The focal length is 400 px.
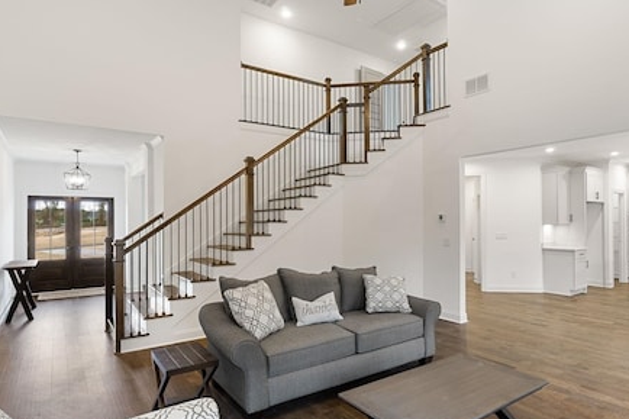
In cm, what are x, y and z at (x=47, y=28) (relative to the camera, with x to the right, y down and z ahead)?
(-324, -222, 531)

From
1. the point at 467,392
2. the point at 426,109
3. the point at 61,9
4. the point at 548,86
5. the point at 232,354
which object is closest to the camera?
the point at 467,392

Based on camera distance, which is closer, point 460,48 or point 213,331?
point 213,331

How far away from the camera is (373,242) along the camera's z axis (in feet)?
20.9

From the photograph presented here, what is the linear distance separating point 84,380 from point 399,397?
125 inches

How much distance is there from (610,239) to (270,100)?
25.5 feet

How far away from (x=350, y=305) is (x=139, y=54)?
14.9ft

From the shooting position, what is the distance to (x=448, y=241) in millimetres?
5765

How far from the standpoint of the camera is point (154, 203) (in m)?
6.31

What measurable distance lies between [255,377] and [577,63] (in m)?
4.69

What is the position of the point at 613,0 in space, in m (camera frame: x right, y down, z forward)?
(3.20, -2.23, 3.95)

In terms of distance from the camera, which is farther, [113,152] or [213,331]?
[113,152]

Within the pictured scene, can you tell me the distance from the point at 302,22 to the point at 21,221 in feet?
22.9

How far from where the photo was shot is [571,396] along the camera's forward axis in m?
3.11

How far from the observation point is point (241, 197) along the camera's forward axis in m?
6.82

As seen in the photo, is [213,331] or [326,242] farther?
[326,242]

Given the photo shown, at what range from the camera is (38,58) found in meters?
5.25

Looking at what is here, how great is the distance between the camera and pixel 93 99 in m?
5.57

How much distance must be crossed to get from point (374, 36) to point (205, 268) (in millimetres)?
6755

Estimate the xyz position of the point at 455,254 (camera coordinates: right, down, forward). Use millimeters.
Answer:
(2100, 665, 5651)

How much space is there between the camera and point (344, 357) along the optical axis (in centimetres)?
345

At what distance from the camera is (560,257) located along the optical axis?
23.8 feet

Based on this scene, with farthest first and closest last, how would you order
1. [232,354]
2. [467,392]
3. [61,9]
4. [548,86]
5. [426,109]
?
[426,109] > [61,9] > [548,86] > [232,354] > [467,392]
